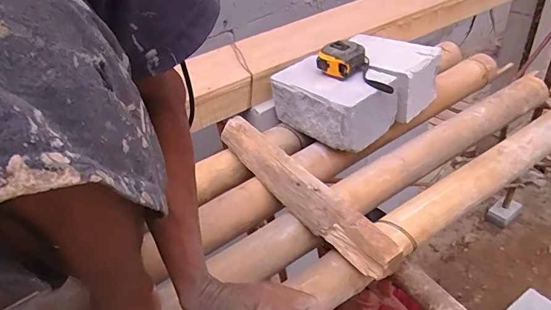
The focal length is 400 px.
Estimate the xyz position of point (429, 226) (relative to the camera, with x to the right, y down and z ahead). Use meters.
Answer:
(0.217, 0.102, 0.571)

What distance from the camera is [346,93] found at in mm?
636

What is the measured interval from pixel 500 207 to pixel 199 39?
2524mm

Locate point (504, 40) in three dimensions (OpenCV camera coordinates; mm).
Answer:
(1373, -688, 2424)

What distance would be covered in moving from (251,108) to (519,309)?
5.113 feet

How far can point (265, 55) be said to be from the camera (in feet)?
2.66

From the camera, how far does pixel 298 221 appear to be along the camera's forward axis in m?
0.57

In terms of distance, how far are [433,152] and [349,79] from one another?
0.19 m

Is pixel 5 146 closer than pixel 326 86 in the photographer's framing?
Yes

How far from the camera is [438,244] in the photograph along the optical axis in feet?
7.60

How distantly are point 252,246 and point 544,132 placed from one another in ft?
1.78

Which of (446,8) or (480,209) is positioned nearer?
(446,8)

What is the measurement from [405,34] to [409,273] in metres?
0.54

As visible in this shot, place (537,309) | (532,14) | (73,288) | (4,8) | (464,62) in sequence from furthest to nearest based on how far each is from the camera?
(532,14), (537,309), (464,62), (73,288), (4,8)

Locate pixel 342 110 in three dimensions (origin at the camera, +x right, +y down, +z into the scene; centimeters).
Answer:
(10.2, -6.8, 61.3)

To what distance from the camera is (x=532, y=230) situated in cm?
223.1

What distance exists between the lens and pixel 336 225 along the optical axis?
1.737 feet

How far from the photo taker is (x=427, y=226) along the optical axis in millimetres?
571

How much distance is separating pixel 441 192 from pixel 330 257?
201 millimetres

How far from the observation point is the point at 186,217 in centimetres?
38.9

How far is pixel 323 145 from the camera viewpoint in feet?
2.26

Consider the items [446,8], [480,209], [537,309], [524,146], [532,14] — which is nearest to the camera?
[524,146]

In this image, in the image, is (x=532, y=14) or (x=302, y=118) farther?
(x=532, y=14)
